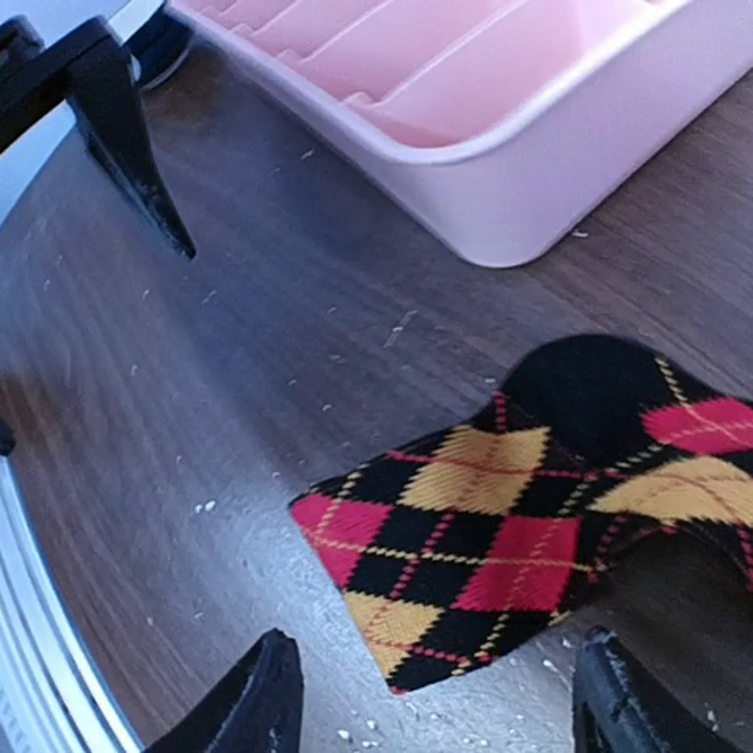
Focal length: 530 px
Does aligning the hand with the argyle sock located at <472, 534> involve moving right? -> Yes
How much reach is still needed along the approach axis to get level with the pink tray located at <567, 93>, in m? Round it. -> Something like 0.09 m.
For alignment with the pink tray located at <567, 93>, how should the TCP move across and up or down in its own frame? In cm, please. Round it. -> Go 4 cm right and 11 cm up.
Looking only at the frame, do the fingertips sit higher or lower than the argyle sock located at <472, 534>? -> In the frame, the fingertips appear lower than the argyle sock located at <472, 534>.
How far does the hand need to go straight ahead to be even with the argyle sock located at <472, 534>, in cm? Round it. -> 6 cm or so.
